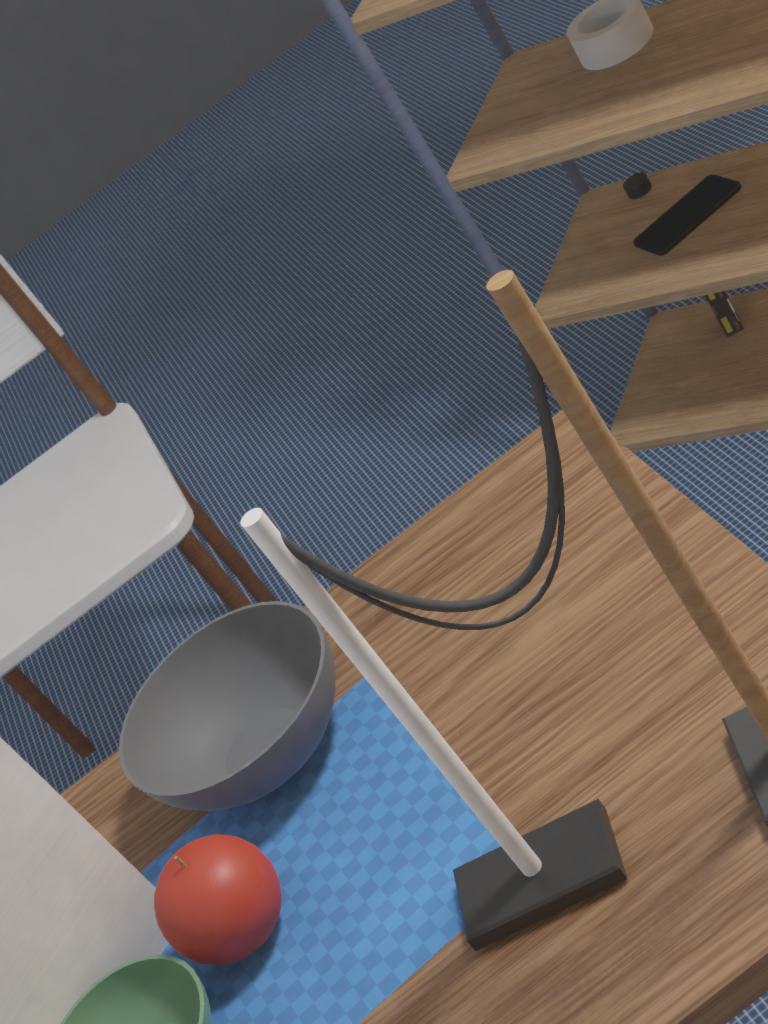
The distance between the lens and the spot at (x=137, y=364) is 3.68 metres.
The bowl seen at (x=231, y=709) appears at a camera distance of 1.30 metres.
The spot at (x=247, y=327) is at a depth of 3.53 metres.
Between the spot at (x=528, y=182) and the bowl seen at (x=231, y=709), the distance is 2.22 metres.
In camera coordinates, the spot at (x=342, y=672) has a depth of 1.28 metres.
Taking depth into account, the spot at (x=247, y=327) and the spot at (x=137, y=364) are 0.30 metres apart.
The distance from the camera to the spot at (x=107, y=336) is 3.87 metres.
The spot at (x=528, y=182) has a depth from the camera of 3.34 metres.
